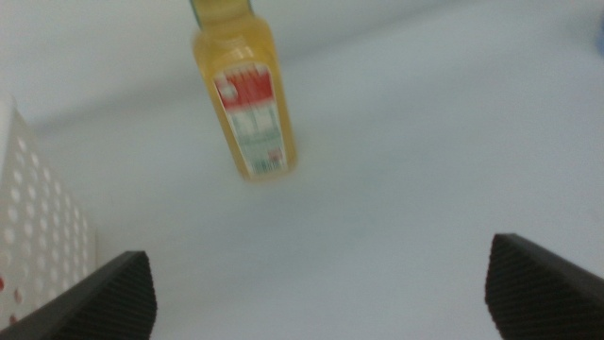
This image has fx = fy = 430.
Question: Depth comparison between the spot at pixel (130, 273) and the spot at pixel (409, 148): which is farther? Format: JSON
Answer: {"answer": "spot at pixel (409, 148)"}

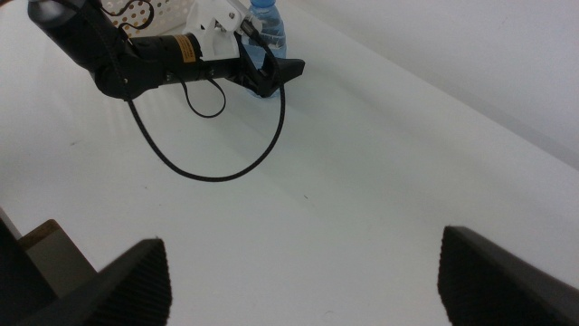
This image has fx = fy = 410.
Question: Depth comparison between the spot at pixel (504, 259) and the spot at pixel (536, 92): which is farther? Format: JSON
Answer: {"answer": "spot at pixel (536, 92)"}

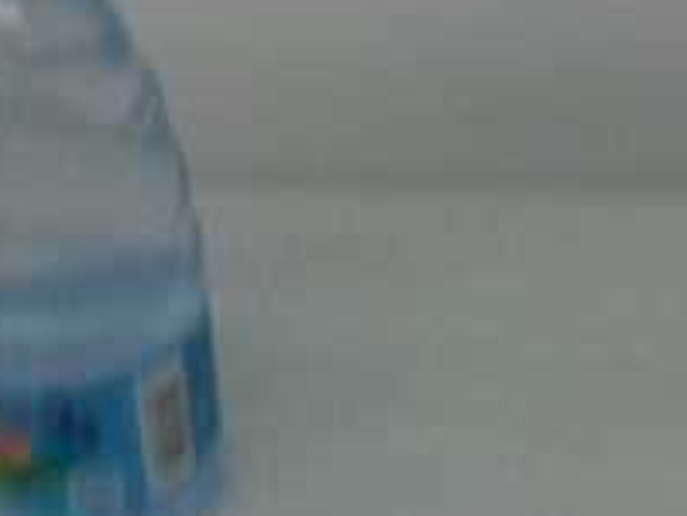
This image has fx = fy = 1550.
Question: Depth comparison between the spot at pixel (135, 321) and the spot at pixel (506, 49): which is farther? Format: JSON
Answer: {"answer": "spot at pixel (506, 49)"}

